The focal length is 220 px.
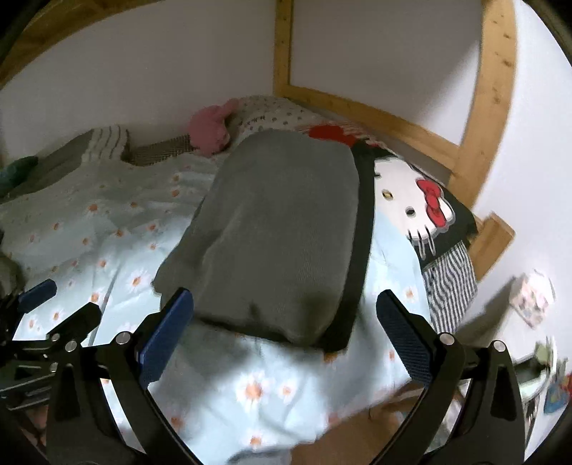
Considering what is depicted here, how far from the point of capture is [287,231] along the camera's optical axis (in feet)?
0.950

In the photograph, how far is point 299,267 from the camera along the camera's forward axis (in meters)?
0.269

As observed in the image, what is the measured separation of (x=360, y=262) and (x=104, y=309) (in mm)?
577

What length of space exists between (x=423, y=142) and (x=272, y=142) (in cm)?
58.8

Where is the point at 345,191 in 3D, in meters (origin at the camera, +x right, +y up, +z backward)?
(0.100, 0.065, -0.337)

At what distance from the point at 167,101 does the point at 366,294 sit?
4.285 ft

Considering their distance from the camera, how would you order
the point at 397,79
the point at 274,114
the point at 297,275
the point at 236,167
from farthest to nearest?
the point at 274,114 → the point at 397,79 → the point at 236,167 → the point at 297,275

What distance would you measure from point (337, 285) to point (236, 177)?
0.784 feet

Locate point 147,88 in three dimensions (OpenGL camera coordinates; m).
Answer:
(-0.736, 0.774, -0.811)

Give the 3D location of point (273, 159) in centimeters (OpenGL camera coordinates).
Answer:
(-1.6, 12.0, -34.9)

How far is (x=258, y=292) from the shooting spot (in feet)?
0.876

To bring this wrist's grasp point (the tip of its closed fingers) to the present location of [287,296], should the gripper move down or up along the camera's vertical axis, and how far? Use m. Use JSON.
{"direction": "down", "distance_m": 0.044}

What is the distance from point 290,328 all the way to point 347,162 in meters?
0.291

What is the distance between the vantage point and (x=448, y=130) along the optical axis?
0.505 metres

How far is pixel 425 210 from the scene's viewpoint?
464 mm

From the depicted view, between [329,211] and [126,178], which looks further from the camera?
[126,178]

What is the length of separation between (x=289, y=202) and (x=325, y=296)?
0.138 metres

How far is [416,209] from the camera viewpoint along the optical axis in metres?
0.465

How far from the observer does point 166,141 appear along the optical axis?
3.381 feet

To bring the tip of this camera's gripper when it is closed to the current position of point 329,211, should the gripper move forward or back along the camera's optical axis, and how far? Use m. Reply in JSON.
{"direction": "forward", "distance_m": 0.180}

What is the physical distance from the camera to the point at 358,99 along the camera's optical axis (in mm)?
784

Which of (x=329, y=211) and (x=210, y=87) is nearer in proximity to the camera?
(x=329, y=211)

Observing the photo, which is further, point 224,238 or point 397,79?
point 397,79

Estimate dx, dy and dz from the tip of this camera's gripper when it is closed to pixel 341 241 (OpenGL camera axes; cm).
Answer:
(8.2, 2.3, -17.3)

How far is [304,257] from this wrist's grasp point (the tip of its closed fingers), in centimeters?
14.8

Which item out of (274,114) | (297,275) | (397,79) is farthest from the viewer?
(274,114)

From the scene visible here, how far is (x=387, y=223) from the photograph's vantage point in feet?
1.505
